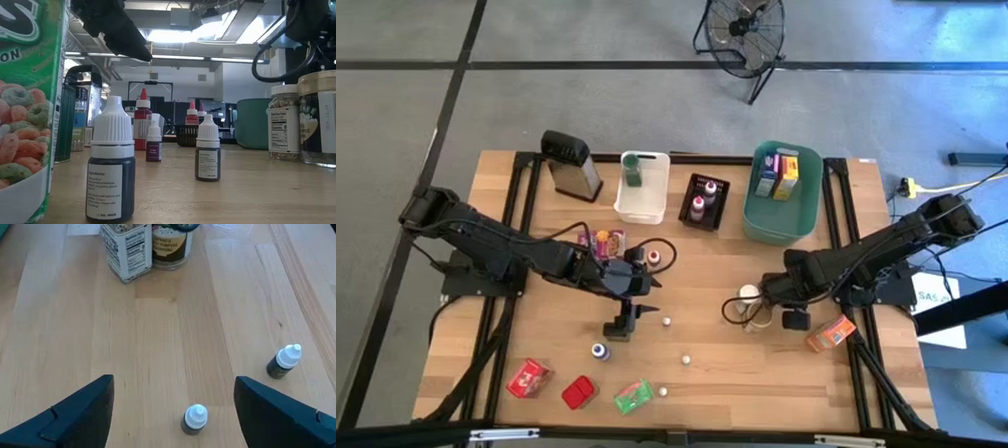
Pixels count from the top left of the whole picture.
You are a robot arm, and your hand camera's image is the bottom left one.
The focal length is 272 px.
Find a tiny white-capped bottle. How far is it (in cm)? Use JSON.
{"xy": [194, 419], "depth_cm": 21.1}
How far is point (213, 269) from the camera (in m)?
0.340
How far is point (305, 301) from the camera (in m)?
0.314
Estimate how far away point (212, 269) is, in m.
0.340
